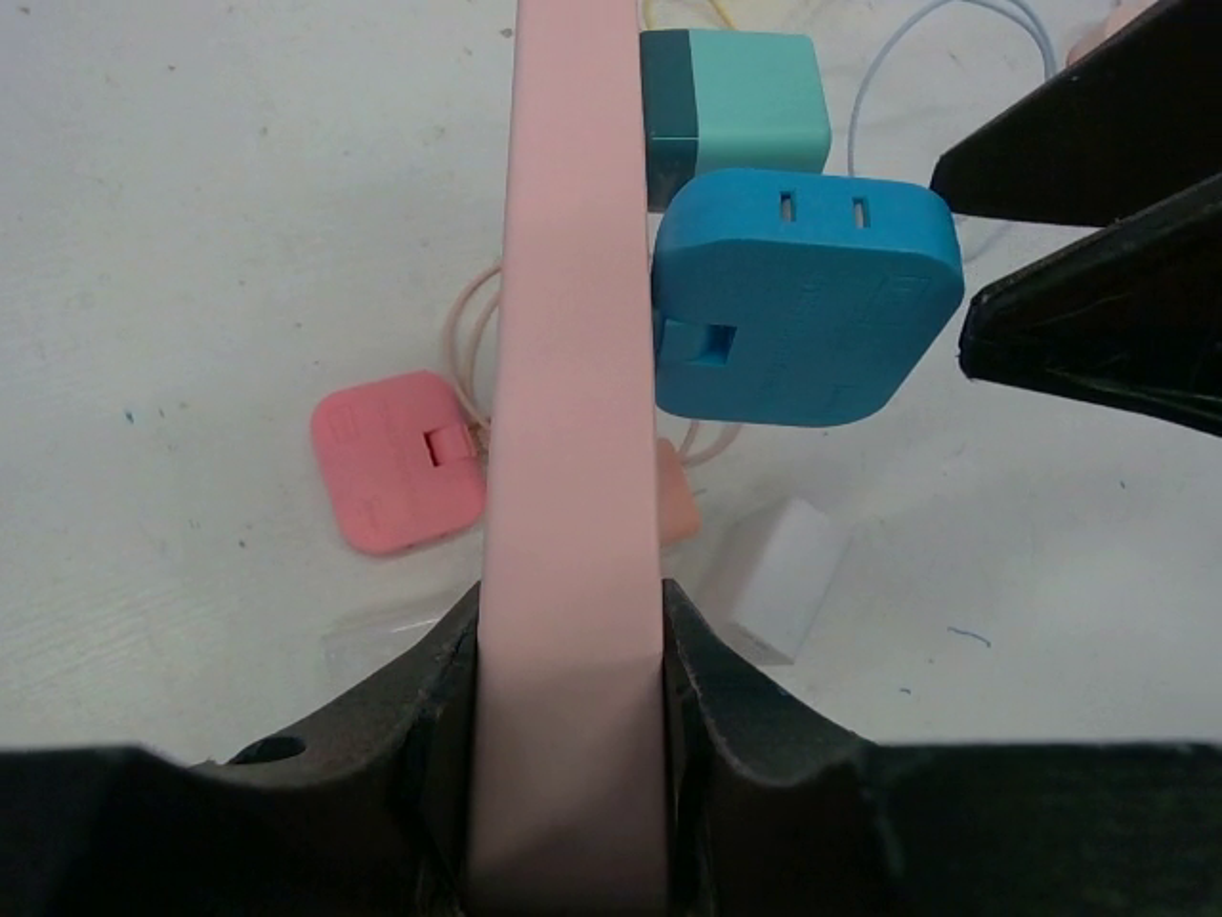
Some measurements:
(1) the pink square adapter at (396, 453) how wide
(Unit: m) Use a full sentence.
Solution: In reality, the pink square adapter at (396, 453) is 0.057 m wide.
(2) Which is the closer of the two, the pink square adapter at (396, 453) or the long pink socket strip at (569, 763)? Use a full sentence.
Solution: Of the pink square adapter at (396, 453) and the long pink socket strip at (569, 763), the shallower in depth is the long pink socket strip.
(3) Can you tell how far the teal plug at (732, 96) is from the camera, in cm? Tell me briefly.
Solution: The depth of the teal plug at (732, 96) is 17.3 cm.
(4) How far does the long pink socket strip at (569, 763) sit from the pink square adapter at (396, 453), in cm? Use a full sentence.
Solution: distance from the pink square adapter at (396, 453) to the long pink socket strip at (569, 763) is roughly 20.3 cm
